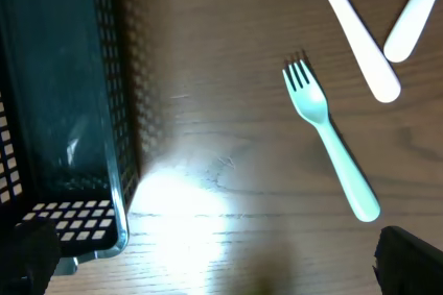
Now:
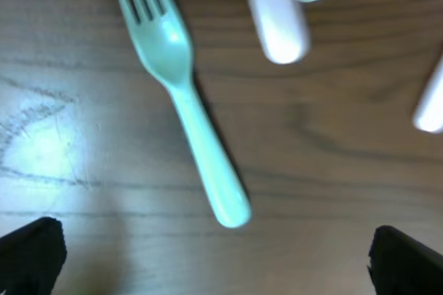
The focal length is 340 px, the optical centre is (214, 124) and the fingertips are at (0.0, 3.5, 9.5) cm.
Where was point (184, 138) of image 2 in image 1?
[328, 158]
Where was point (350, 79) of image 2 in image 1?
[440, 106]
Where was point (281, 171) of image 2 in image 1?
[399, 177]
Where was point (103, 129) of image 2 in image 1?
[276, 157]
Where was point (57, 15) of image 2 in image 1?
[250, 92]
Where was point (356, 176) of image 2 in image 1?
out of view
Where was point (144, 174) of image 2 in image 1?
[302, 185]
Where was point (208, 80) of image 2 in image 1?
[338, 119]
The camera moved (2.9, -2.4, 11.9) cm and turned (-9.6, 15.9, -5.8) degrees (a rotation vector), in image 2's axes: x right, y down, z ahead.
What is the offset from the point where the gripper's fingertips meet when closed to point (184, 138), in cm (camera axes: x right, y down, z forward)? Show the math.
Same point in image 1: (328, 158)
Lens distortion: small
Without the rotation = (328, 158) rotated by (9.6, -15.9, 5.8) degrees = (228, 106)
Shift in x = 228 - 184 = 44 px
Pixels from centre = 228 - 214 = 14 px
Depth = (focal length * move right - pixels from centre * move ahead) / shift = (340 * 2.9 - 14 * 11.9) / 44 = (986 - 166.6) / 44 = 819.4 / 44 = 18.6 cm
Right of the camera = (x - centre x) * depth / focal length = (184 - 214) * 18.6 / 340 = -1.6 cm
Down from the camera = (y - centre y) * depth / focal length = (138 - 124) * 18.6 / 340 = 0.8 cm
Offset = (right, down, depth) - fingertips = (-1.6, 0.8, 18.6) - (0.0, 3.5, 9.5) = (-1.6, -2.7, 9.1) cm
Is that point where the fingertips would close? no
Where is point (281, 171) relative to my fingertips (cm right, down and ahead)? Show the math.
Same point in image 1: (399, 177)
Lens distortion: small
Without the rotation = (399, 177) rotated by (9.6, -15.9, 5.8) degrees = (286, 129)
Shift in y = 129 - 171 = -42 px
Pixels from centre = 129 - 124 = 5 px
Depth = (focal length * move down - pixels from centre * move ahead) / shift = (340 * (-2.4) - 5 * 11.9) / (-42) = (-816 - 59.5) / (-42) = -875.5 / (-42) = 20.8 cm
Right of the camera = (x - centre x) * depth / focal length = (281 - 214) * 20.8 / 340 = 4.1 cm
Down from the camera = (y - centre y) * depth / focal length = (171 - 124) * 20.8 / 340 = 2.9 cm
Offset = (right, down, depth) - fingertips = (4.1, 2.9, 20.8) - (0.0, 3.5, 9.5) = (4.1, -0.6, 11.3) cm
Is that point where the fingertips would close? no
